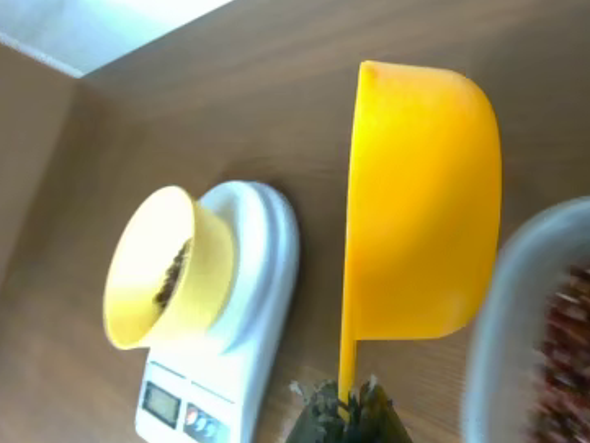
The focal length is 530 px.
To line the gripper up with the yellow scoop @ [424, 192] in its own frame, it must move 34 millimeters up.
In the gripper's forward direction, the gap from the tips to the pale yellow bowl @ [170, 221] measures 311 millimeters.
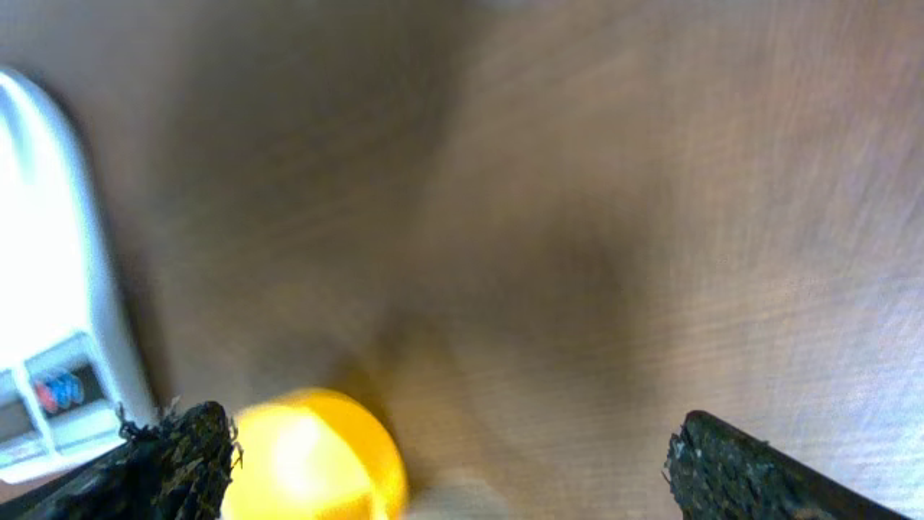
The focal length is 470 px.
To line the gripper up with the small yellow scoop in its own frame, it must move 66 millimeters down.
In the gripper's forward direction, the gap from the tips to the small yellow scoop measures 47 millimeters.
